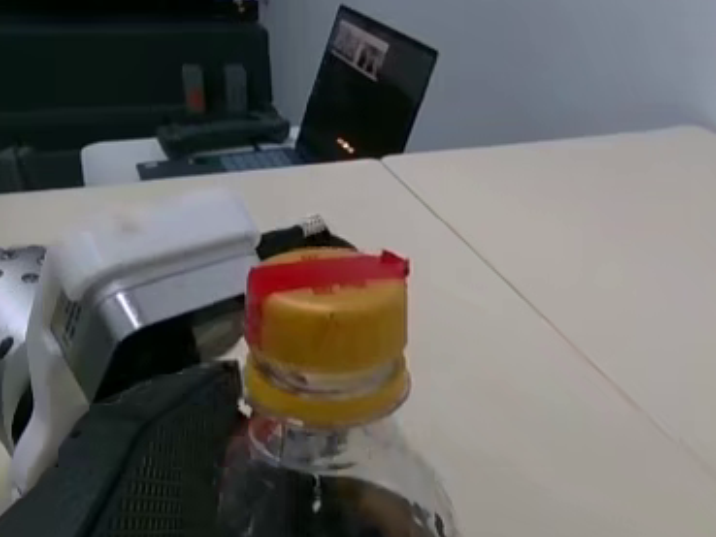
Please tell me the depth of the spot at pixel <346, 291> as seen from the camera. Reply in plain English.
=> Depth: 12.9cm.
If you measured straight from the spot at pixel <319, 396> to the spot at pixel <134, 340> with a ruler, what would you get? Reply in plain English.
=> 4.9cm or so.
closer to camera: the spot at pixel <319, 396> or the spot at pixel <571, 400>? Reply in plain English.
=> the spot at pixel <319, 396>
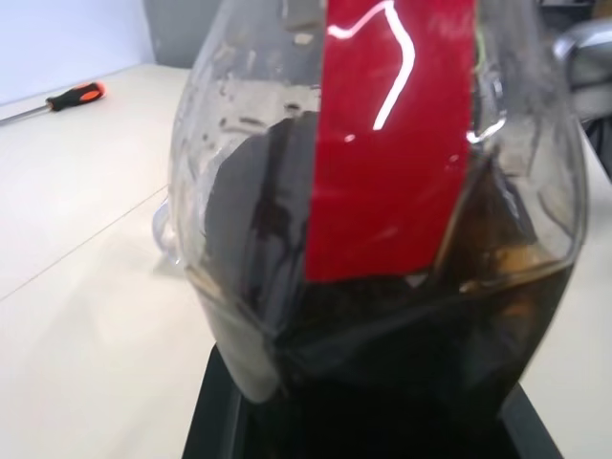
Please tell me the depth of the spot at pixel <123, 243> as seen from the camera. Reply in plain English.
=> Depth: 28.5cm.
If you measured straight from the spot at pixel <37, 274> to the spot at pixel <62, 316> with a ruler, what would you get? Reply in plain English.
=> 5.4cm or so.
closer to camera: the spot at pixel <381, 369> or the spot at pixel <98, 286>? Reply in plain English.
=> the spot at pixel <381, 369>
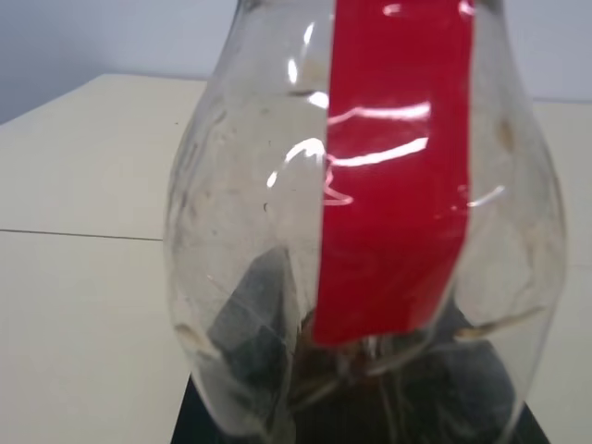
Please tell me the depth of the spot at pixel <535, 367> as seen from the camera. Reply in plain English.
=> Depth: 16.2cm.
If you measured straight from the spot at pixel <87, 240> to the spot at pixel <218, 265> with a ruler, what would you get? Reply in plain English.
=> 12.2cm or so.
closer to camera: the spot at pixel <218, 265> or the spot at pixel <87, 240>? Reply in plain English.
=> the spot at pixel <218, 265>
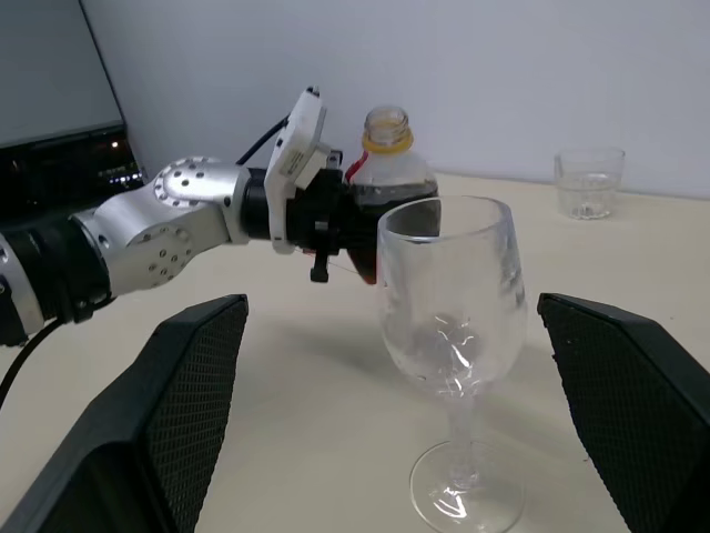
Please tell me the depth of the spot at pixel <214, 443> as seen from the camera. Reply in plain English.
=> Depth: 7.8cm.
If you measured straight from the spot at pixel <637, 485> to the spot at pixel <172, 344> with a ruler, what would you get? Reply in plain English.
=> 7.8cm or so.
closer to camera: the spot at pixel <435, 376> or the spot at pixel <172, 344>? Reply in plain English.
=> the spot at pixel <172, 344>
